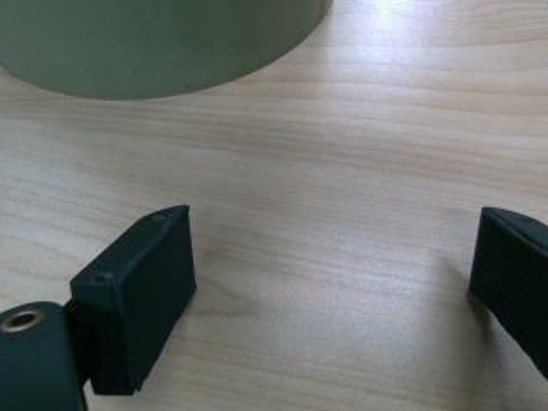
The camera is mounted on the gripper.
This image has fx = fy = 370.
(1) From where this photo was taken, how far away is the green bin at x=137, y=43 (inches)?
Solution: 4.8 inches
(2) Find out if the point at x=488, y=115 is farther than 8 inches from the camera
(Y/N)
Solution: N
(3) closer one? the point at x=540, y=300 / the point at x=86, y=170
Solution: The point at x=540, y=300
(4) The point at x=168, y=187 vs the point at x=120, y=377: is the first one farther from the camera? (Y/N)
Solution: Y
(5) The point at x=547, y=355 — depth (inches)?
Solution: 2.5 inches
